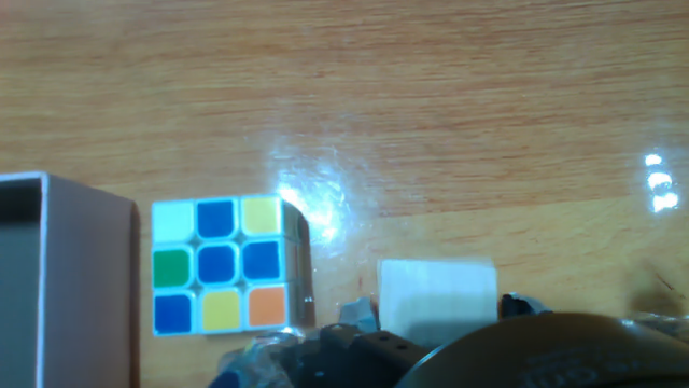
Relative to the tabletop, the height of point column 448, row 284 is 6 centimeters.
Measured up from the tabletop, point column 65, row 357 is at 6 centimeters.
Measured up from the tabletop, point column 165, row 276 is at 6 centimeters.
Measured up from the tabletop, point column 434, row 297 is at 6 centimeters.
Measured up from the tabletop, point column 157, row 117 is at 0 centimeters.
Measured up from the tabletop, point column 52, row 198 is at 7 centimeters.
